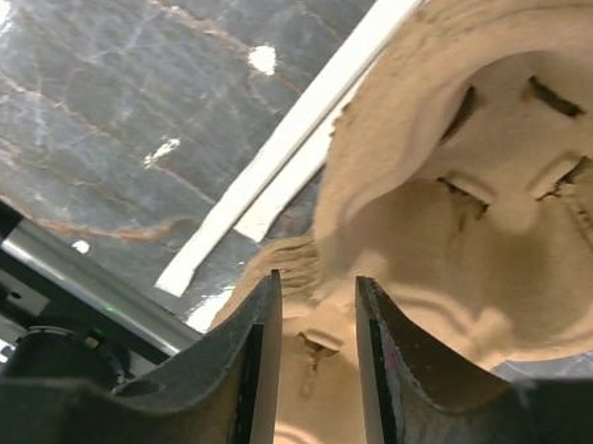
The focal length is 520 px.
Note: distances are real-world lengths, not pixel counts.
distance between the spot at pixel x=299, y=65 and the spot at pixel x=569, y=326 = 131mm.
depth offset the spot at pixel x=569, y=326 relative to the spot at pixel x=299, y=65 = -37mm.
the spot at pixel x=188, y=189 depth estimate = 244mm.
